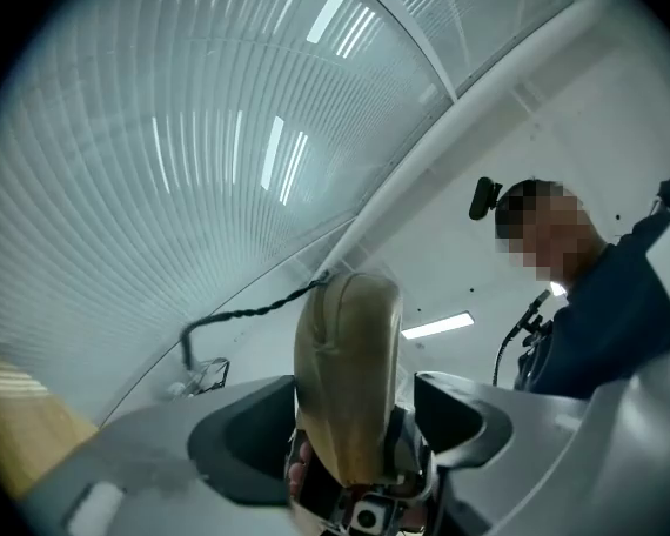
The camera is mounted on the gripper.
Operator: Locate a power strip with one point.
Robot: I can't spot any power strip.
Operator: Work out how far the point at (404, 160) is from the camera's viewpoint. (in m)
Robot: 1.1 m.
